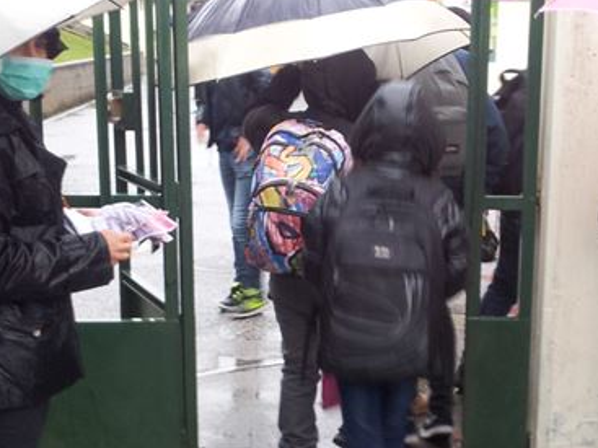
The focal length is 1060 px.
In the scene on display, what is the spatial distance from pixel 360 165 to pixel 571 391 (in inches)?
46.9

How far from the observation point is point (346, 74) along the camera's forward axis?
434 centimetres

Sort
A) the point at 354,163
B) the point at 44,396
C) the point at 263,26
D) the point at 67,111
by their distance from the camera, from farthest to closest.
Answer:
the point at 67,111 → the point at 263,26 → the point at 354,163 → the point at 44,396

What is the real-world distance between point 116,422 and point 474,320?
4.50 feet

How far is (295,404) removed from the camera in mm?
4332

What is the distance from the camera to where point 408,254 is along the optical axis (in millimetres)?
3358

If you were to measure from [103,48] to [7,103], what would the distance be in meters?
1.22

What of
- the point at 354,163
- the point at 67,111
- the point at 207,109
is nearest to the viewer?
the point at 354,163

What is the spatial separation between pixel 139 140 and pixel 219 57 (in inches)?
17.7

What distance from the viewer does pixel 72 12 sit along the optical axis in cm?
258

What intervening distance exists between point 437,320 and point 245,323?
345cm

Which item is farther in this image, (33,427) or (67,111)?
(67,111)

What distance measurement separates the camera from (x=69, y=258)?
2851 mm

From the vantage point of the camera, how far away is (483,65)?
3728 mm

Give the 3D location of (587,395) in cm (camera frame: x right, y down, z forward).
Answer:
(105, 62, 383)

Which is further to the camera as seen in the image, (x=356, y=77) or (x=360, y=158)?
(x=356, y=77)

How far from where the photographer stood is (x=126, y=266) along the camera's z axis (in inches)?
163

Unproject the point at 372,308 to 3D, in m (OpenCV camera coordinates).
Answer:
(0.23, 0.27, 3.37)

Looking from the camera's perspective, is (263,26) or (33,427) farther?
(263,26)

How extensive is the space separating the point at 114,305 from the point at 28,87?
14.6 ft

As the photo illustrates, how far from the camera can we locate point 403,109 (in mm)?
3360

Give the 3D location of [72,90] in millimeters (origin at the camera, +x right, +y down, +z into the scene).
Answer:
(-4165, -2464, 19886)

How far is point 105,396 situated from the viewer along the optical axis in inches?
155
